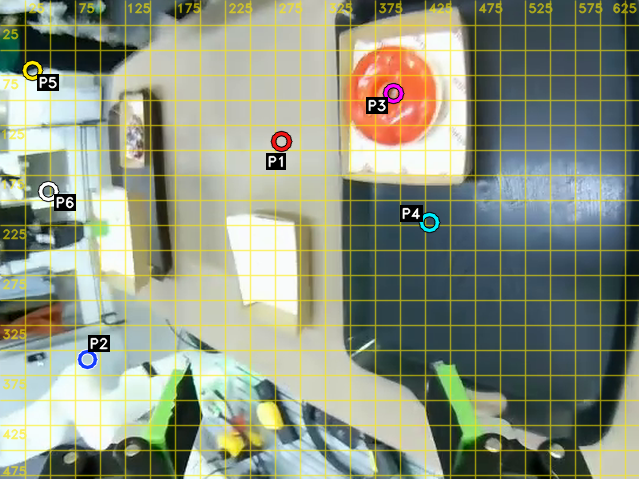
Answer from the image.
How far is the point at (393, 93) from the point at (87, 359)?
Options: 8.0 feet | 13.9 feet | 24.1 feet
13.9 feet
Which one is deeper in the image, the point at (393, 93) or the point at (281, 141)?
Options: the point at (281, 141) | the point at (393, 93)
the point at (281, 141)
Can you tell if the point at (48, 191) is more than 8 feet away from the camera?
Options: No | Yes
Yes
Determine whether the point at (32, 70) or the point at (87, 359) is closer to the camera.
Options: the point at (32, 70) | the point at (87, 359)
the point at (32, 70)
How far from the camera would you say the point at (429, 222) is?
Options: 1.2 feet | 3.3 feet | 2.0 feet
1.2 feet
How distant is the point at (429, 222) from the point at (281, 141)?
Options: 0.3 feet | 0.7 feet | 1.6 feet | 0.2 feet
0.7 feet
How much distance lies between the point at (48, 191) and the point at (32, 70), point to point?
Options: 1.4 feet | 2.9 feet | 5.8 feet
5.8 feet
